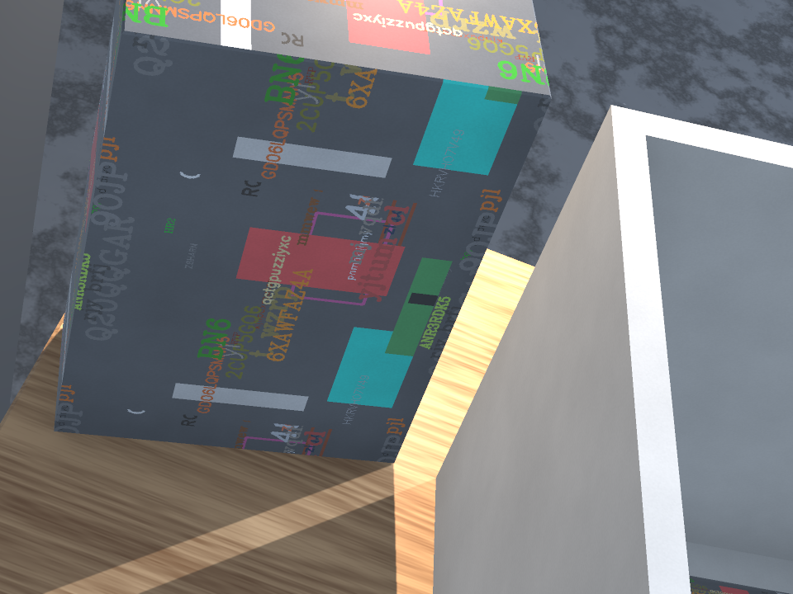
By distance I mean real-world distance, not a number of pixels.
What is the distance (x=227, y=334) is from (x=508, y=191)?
127mm

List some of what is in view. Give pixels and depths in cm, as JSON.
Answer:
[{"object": "box", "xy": [289, 215], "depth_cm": 58.8}]

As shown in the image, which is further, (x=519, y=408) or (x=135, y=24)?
(x=519, y=408)

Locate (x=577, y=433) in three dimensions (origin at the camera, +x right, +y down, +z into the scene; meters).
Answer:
(0.057, 0.043, 0.513)

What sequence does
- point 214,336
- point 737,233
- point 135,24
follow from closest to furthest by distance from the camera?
point 135,24, point 737,233, point 214,336

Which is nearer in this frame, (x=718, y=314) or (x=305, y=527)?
(x=718, y=314)

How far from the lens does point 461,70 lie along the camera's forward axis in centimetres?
55.1

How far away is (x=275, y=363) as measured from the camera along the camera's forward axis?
651 millimetres

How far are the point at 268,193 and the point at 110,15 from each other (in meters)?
1.672

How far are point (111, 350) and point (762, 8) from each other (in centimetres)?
212.3

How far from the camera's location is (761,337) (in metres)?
0.617

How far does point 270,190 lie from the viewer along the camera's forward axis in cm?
57.8

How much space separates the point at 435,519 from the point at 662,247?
175mm

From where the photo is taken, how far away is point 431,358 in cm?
65.5

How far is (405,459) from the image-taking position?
71.2cm

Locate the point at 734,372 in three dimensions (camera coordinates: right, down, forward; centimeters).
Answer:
(13.0, 2.9, 63.3)

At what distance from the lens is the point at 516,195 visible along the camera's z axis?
215.1cm

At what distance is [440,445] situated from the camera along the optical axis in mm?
721
